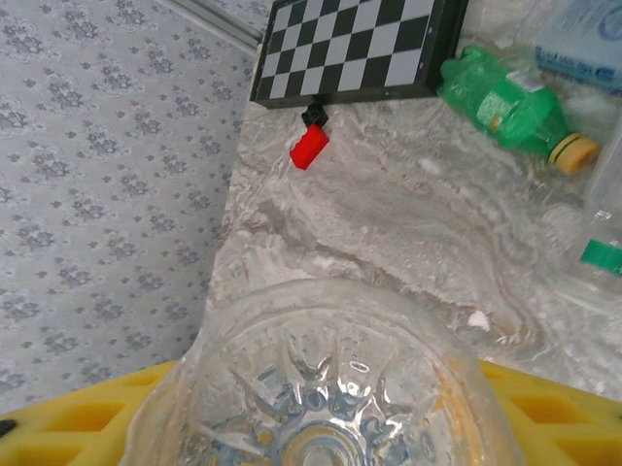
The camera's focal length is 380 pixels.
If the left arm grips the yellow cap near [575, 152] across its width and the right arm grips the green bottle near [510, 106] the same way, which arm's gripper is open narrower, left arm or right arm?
Left arm
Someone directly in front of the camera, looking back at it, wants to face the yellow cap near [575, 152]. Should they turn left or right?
Left
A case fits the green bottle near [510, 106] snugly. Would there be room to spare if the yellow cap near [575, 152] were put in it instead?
Yes
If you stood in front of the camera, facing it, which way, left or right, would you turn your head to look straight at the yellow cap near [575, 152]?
Left
